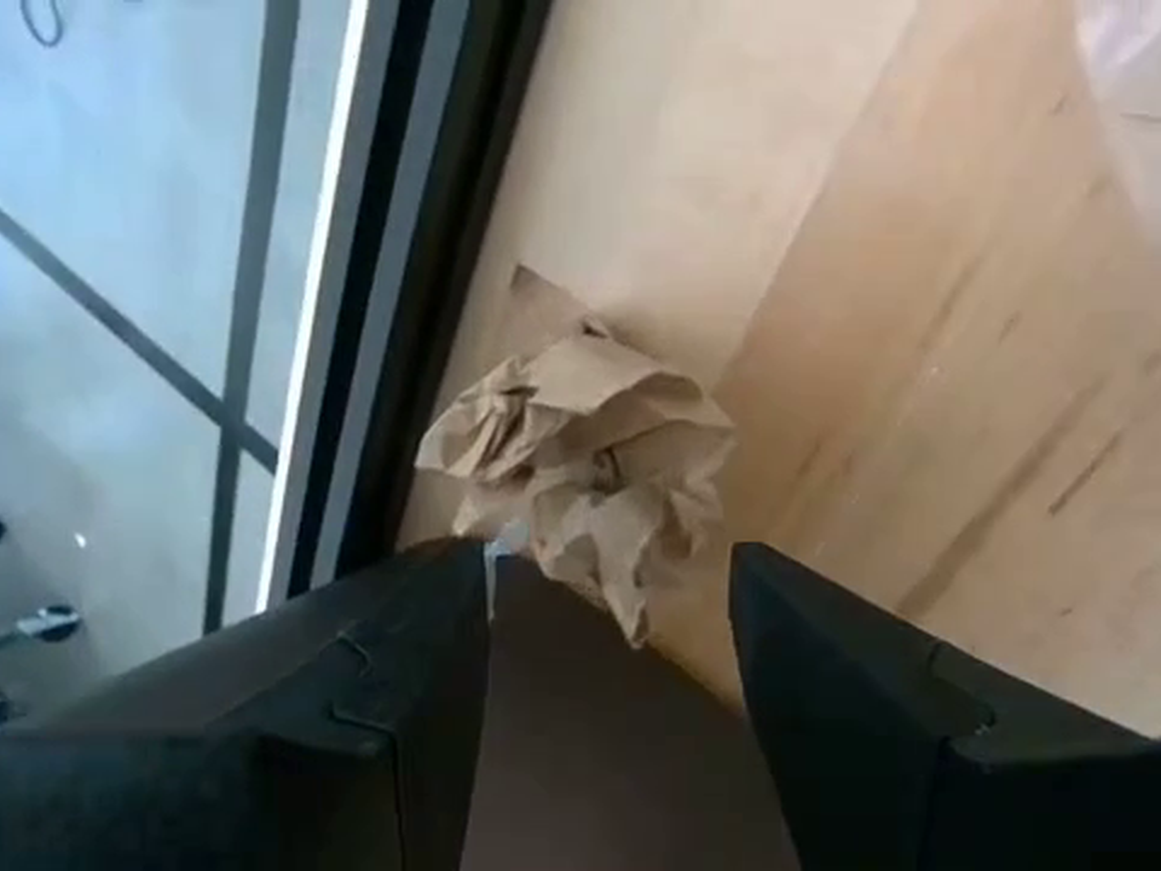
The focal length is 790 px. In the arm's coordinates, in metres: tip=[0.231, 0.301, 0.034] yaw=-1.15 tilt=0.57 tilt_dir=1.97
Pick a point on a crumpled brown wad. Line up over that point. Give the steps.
Crumpled brown wad: pixel (586, 473)
Going straight down, the gripper lands at: (664, 547)
Error right in the image ≈ -0.013 m
Error up in the image ≈ 0.009 m
Image right, in the arm's axes = (cos(yaw), sin(yaw)) = (cos(-1.15), sin(-1.15)) = (0.408, -0.913)
Image up, in the arm's axes = (-sin(yaw), cos(yaw)) = (0.913, 0.408)
Move = error right × image right + error up × image up = -0.013 × (0.408, -0.913) + 0.009 × (0.913, 0.408) = (0.003, 0.016) m
New position = tip + move = (0.231, 0.301) + (0.003, 0.016) = (0.234, 0.317) m
Length of the move = √(0.003² + 0.016²) = 0.016 m
Lined up already (within 0.02 m)? 0.016 < 0.02, so yes
